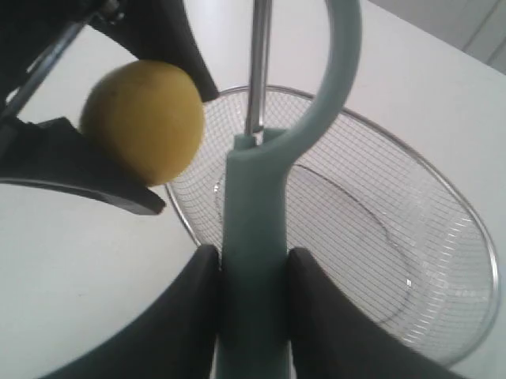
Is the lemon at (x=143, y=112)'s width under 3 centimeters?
Nope
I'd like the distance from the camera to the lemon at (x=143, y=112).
16.5 centimeters
